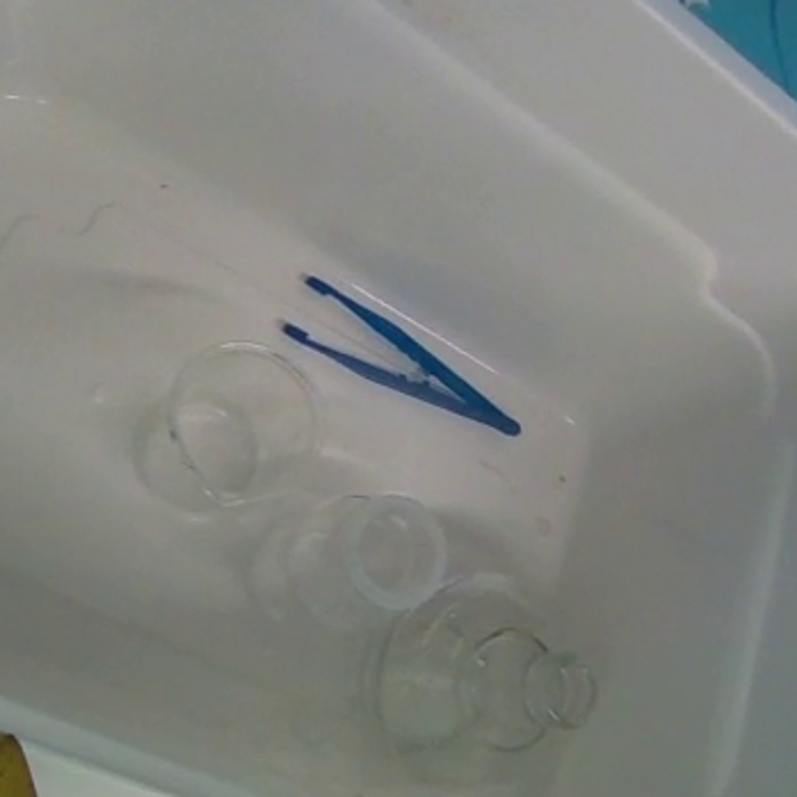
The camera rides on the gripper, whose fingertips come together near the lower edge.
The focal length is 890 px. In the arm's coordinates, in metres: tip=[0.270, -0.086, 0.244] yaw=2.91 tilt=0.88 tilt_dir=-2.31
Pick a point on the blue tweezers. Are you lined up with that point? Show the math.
Blue tweezers: at (453, 396)
Where the gripper would land, going straight down: (111, 730)
Error right in the picture ≈ 0.124 m
Error up in the picture ≈ 0.136 m
Picture right, in the arm's axes = (cos(yaw), sin(yaw)) = (cos(2.91), sin(2.91)) = (-0.973, 0.230)
Picture up, in the arm's axes = (-sin(yaw), cos(yaw)) = (-0.230, -0.973)
Move = error right × picture right + error up × picture up = 0.124 × (-0.973, 0.230) + 0.136 × (-0.230, -0.973) = (-0.152, -0.104) m
Goal = tip + move = (0.270, -0.086) + (-0.152, -0.104) = (0.118, -0.190) m
Distance to move = √((-0.152)² + (-0.104)²) = 0.184 m
Lined up (within 0.02 m)? 0.184 ≥ 0.02, so no
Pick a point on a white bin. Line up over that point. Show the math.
White bin: at (23, 138)
Where the gripper would land, going straight down: (111, 730)
Error right in the picture ≈ -0.051 m
Error up in the picture ≈ 0.203 m
Picture right, in the arm's axes = (cos(yaw), sin(yaw)) = (cos(2.91), sin(2.91)) = (-0.973, 0.230)
Picture up, in the arm's axes = (-sin(yaw), cos(yaw)) = (-0.230, -0.973)
Move = error right × picture right + error up × picture up = -0.051 × (-0.973, 0.230) + 0.203 × (-0.230, -0.973) = (0.003, -0.209) m
Goal = tip + move = (0.270, -0.086) + (0.003, -0.209) = (0.273, -0.295) m
Distance to move = √(0.003² + (-0.209)²) = 0.209 m
Lined up before the move (within 0.02 m)? 0.209 ≥ 0.02, so no
